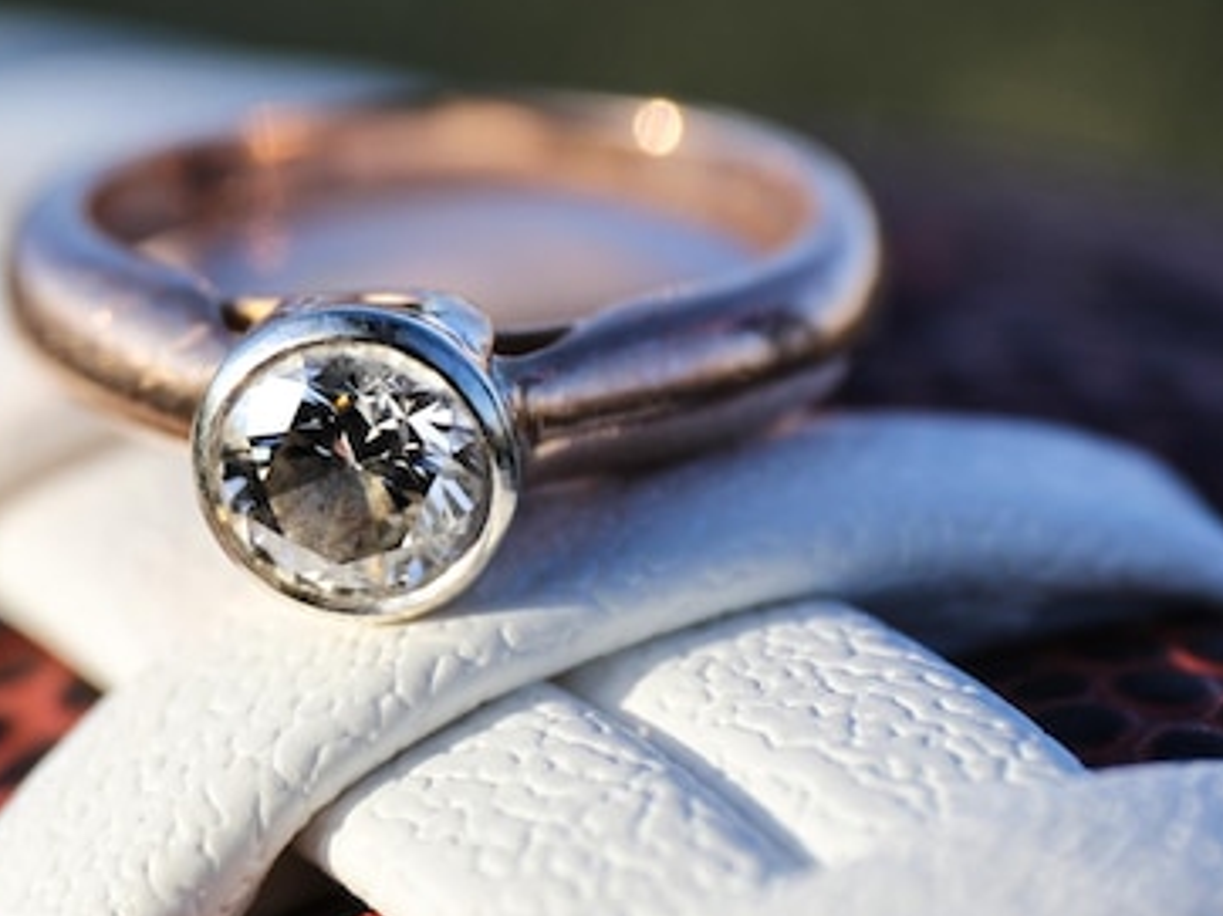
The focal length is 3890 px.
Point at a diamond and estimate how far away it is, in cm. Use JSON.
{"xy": [353, 474], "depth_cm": 8.8}
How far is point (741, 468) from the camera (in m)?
0.09
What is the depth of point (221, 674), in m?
0.09
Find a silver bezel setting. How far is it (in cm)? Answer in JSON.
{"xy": [407, 356], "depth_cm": 8.7}
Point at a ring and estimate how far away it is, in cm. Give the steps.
Pixel: (430, 359)
Opposite edges: (45, 353), (876, 265)
Span in the image = sqrt((876 - 45)**2 + (353 - 265)**2) = 836 px
Physical span ~ 2.0 cm
Depth = focal length * physical span / span in the image = 3890 * 2.0 / 836 = 9.3 cm
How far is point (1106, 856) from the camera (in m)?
0.08
